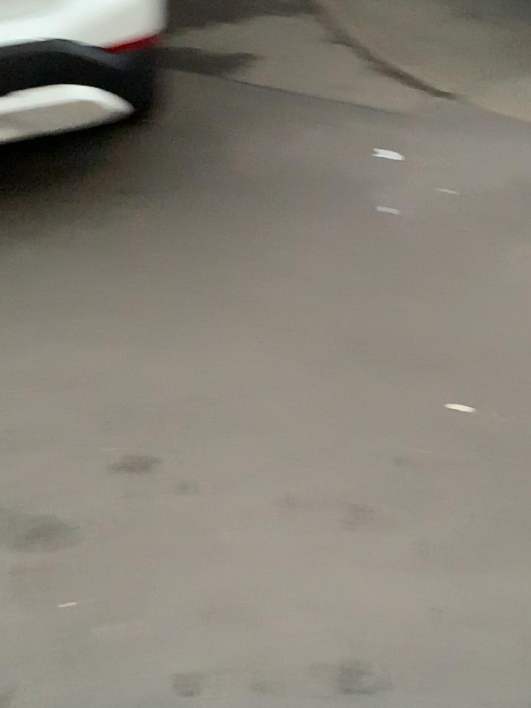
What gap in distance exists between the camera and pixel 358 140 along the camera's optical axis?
316 cm

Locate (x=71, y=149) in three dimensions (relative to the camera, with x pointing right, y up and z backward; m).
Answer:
(-0.65, 0.68, -3.19)

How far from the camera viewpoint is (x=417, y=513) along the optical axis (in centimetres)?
182

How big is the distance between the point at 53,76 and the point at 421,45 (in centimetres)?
185

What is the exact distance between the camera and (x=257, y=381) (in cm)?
215

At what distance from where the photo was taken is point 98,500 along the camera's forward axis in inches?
73.8

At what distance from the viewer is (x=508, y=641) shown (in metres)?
1.59

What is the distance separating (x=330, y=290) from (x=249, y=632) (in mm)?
1044

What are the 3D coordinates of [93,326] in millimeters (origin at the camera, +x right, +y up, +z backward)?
(-412, 65, -2333)

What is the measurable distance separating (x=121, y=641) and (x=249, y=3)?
11.4 ft

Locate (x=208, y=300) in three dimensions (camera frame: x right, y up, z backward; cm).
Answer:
(-14, 14, -242)

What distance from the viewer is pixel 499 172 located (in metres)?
2.94

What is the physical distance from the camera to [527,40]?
3.83m

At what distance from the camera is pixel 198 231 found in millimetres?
2703

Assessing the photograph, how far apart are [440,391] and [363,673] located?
0.73 metres

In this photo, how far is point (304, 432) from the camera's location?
2.01 meters

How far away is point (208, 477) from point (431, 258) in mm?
974
